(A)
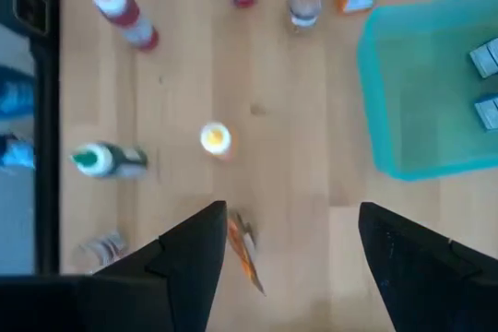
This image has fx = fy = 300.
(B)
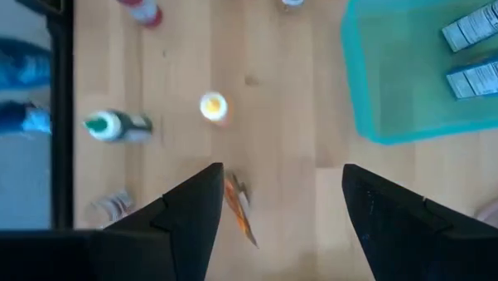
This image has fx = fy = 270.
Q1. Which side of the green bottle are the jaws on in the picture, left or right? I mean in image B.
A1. Right

